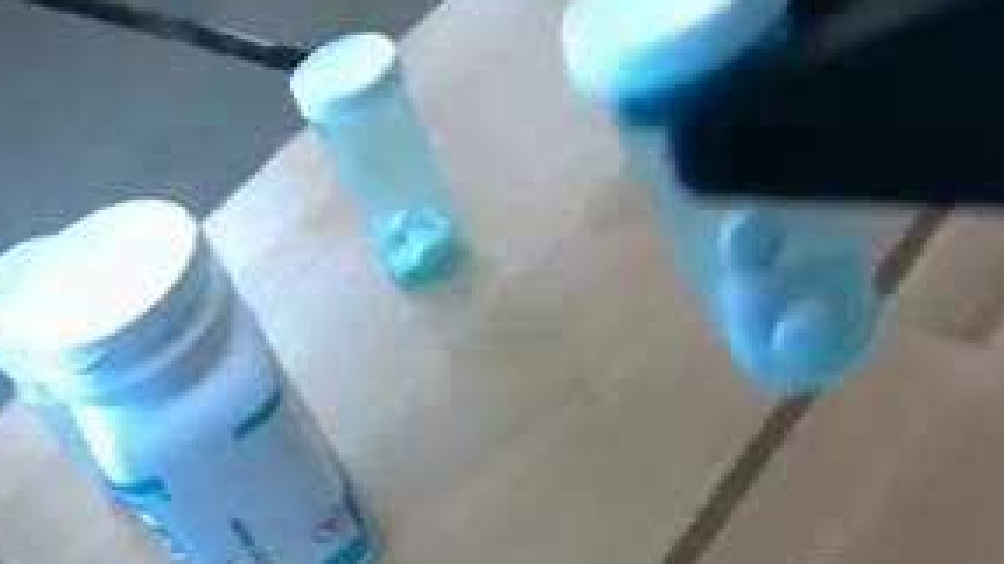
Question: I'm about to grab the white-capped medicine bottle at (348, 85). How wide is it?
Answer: about 2.3 cm

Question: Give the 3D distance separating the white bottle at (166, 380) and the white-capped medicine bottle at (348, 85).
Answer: about 10.3 cm

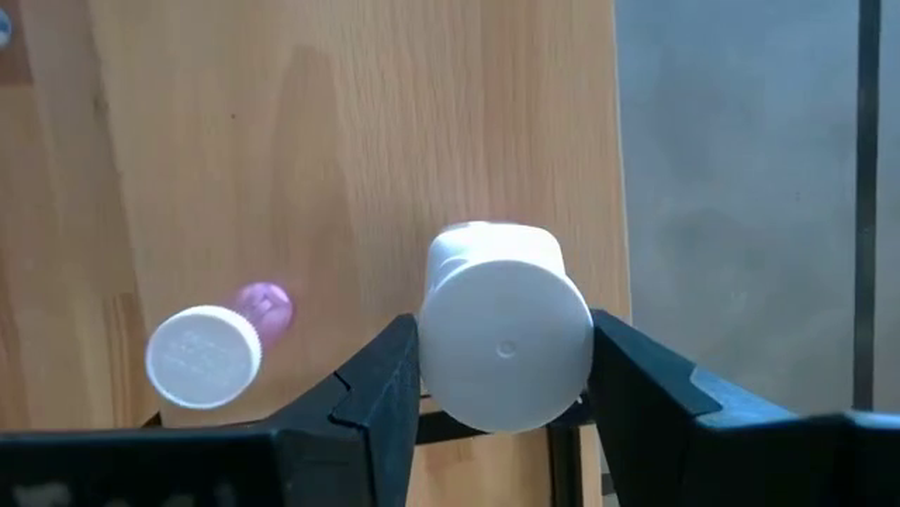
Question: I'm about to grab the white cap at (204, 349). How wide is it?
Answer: about 2.7 cm

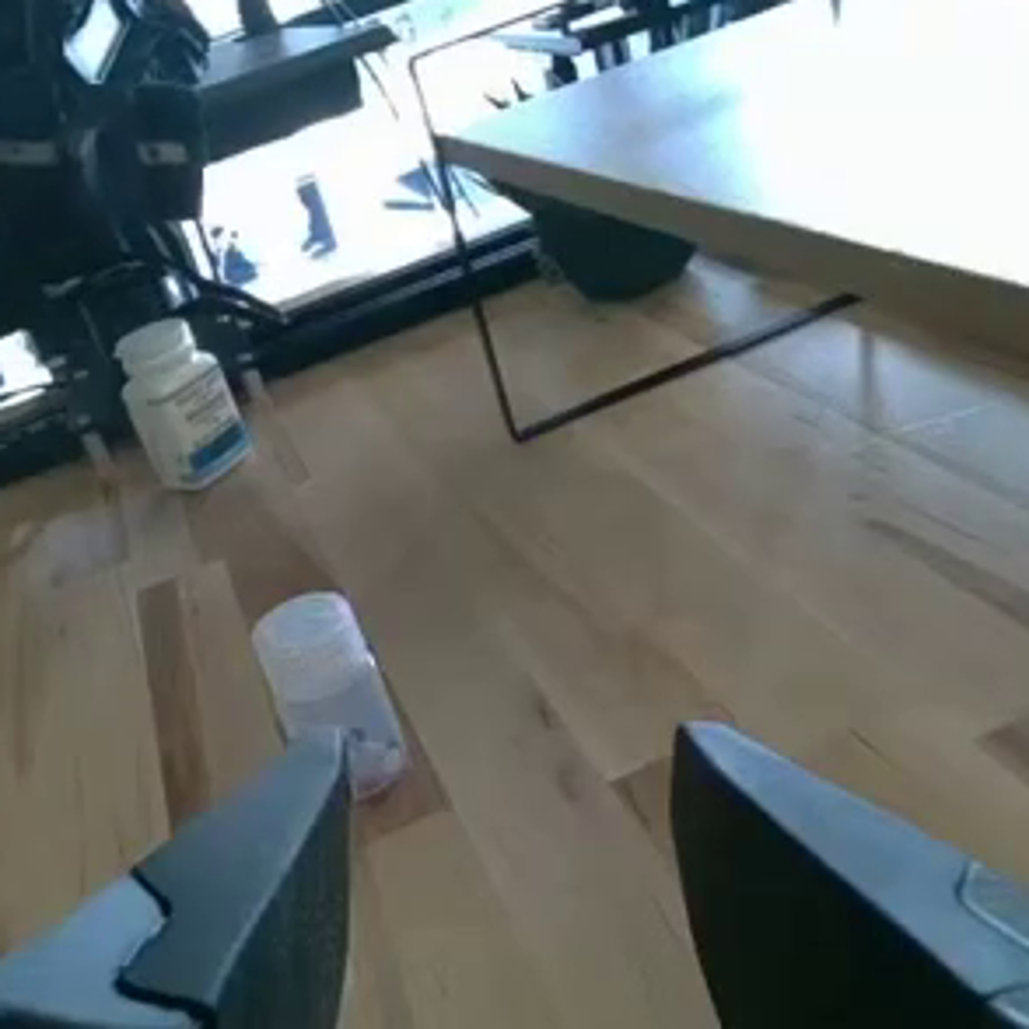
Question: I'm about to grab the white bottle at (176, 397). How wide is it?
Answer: about 5.4 cm

